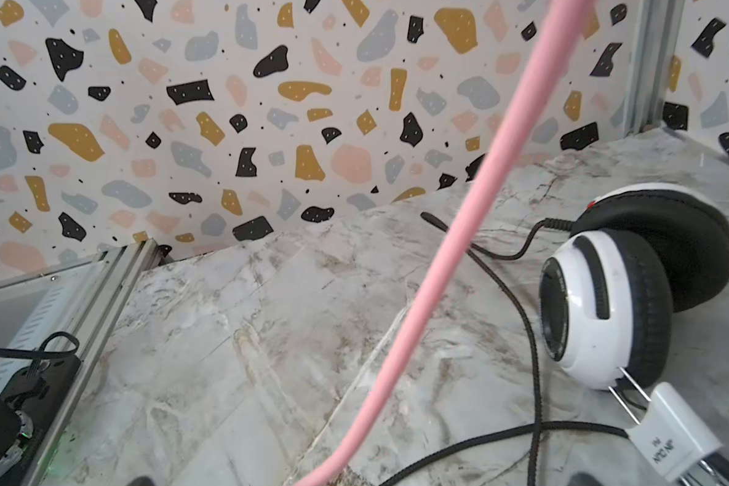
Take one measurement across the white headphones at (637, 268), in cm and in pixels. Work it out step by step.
Physical size ~ 14.1 cm
Edge pixels: (565, 370), (693, 191)
Size in pixels = sqrt((693 - 565)**2 + (370 - 191)**2) = 220 px
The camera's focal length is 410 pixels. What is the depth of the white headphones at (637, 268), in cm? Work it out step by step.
Distance = focal length * physical size / size in pixels = 410 * 14.1 / 220 = 26.3 cm
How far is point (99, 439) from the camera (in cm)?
35.4
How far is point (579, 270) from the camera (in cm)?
25.9
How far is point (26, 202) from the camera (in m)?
0.566
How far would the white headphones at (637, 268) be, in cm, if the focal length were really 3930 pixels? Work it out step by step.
Distance = focal length * physical size / size in pixels = 3930 * 14.1 / 220 = 251.9 cm
